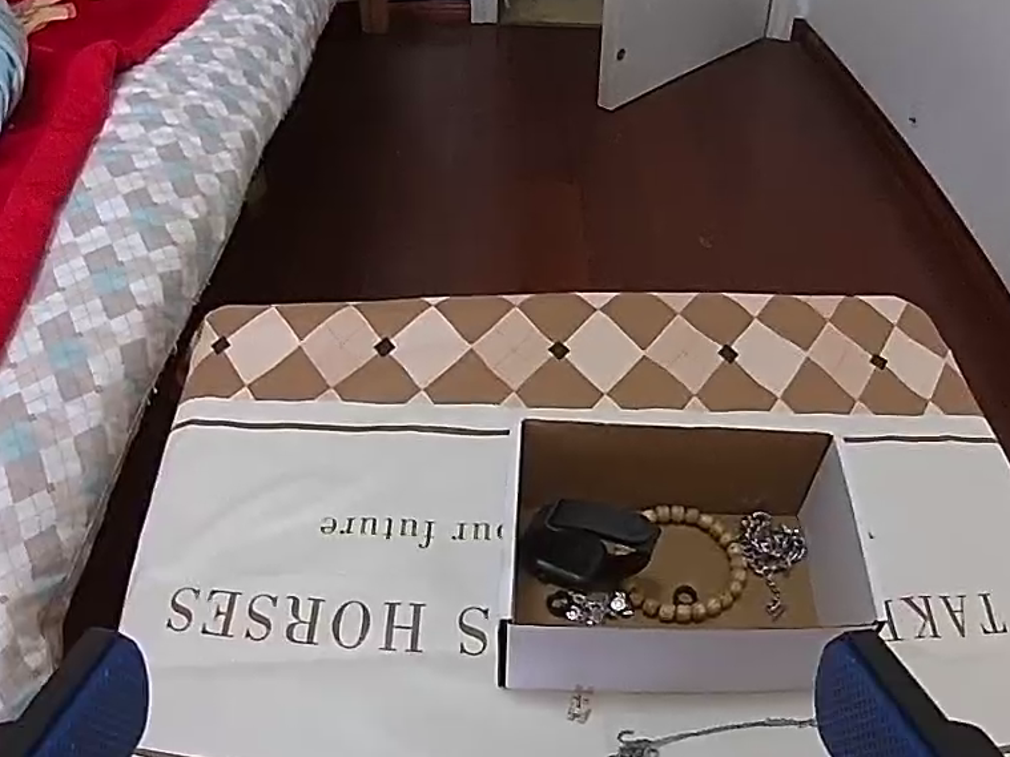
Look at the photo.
Query: Looking at the frame, which way is the open cardboard box near 672,659 from the black case near 586,539, up or down?
Result: down
Query: Can you tell me if the black case near 586,539 is too wide for a gripper that opens to 5.8 in?
Result: no
Query: To bring the small clasp over to the black case near 586,539, does the robot need to move it down or up in the image?
Result: up
Query: Toward which side of the image, left or right, must the open cardboard box near 672,659 move to be horizontally centred?
Result: left
